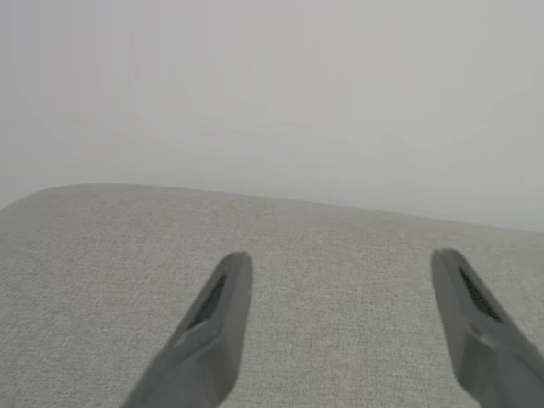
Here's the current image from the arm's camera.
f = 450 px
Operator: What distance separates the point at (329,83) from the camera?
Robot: approx. 0.621 meters
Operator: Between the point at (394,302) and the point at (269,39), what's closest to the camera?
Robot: the point at (394,302)
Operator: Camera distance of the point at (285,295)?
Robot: approx. 0.349 meters
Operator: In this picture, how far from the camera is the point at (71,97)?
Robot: approx. 0.672 meters
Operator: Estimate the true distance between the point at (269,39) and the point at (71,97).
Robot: approx. 0.290 meters
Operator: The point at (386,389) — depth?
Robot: approx. 0.270 meters
